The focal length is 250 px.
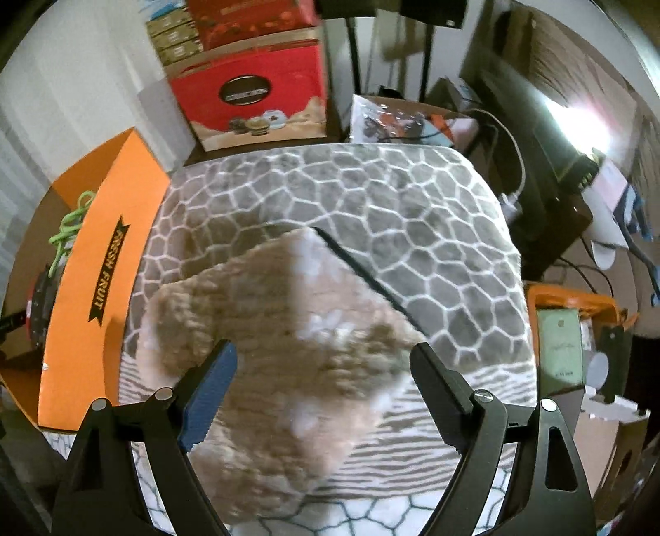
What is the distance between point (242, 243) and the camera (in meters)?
0.213

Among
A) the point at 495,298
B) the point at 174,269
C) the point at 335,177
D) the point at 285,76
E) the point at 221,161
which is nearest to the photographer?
the point at 495,298

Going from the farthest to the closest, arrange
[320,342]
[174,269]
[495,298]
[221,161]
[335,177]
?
[221,161], [335,177], [174,269], [495,298], [320,342]

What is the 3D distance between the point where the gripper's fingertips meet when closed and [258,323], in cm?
4.7

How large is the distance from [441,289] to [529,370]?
0.348 feet

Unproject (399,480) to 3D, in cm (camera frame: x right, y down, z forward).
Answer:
(5.0, 13.9, 12.0)

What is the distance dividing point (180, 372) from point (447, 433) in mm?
158

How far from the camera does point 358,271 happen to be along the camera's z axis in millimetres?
157

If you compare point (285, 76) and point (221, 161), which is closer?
point (221, 161)

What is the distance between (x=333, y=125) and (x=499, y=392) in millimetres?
644

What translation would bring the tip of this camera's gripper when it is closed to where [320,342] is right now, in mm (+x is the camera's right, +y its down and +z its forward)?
(-3, 4, 11)

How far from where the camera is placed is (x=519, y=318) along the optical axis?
0.162 metres

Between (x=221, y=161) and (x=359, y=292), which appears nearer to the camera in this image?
(x=359, y=292)

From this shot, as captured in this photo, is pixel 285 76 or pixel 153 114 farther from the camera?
pixel 153 114

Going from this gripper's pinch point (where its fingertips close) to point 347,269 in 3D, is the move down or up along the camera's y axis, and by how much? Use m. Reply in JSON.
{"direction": "up", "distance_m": 0.038}

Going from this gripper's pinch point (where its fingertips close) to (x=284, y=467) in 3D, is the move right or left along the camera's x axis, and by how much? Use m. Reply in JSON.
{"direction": "left", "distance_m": 0.022}

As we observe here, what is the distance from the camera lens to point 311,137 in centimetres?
55.7

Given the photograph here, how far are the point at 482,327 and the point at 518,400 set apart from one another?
7.1 centimetres

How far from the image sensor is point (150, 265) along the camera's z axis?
214mm

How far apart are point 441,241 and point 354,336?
4.71 inches

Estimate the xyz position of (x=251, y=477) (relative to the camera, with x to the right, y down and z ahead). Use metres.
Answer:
(-0.040, 0.112, 0.100)

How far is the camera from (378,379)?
12.6 cm

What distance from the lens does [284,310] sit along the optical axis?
0.152m

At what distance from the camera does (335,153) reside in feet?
0.834

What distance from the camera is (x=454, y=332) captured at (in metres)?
0.165

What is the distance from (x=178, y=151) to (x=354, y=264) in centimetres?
68.2

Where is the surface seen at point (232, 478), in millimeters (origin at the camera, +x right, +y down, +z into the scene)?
(-51, 115, 98)
